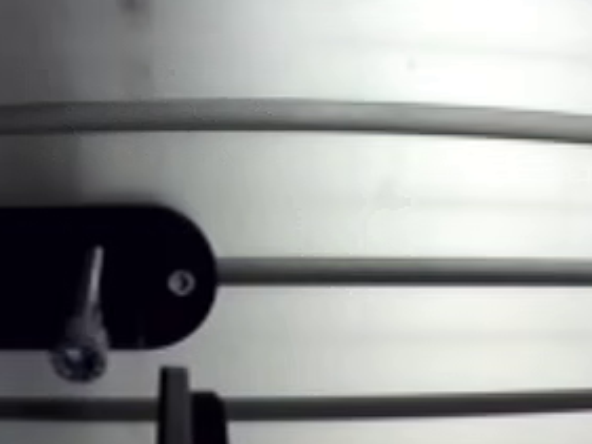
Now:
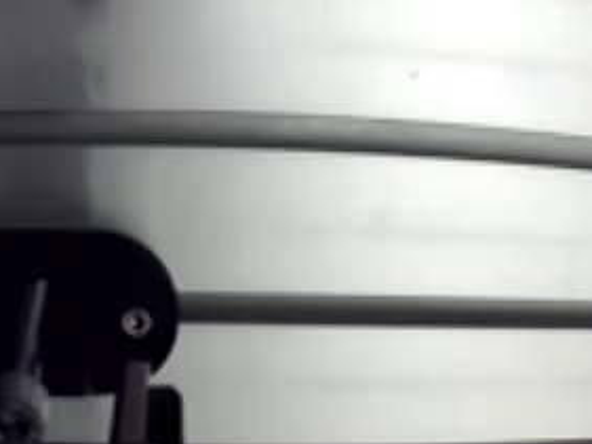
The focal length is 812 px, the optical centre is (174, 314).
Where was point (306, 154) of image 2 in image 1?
[323, 135]
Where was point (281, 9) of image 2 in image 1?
[297, 11]
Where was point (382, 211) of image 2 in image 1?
[391, 183]
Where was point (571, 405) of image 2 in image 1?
[570, 357]
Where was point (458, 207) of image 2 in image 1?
[457, 178]
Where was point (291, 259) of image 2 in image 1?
[314, 227]
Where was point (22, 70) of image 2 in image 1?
[78, 68]
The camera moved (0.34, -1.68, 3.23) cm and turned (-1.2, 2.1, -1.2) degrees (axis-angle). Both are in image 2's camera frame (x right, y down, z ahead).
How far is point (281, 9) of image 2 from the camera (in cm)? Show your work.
Same point in image 1: (297, 11)
Lens distortion: too large to triangulate
Estimated depth ≈ 19.0 cm
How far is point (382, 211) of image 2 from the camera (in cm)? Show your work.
Same point in image 1: (391, 183)
Lens distortion: too large to triangulate
Estimated depth ≈ 21.2 cm
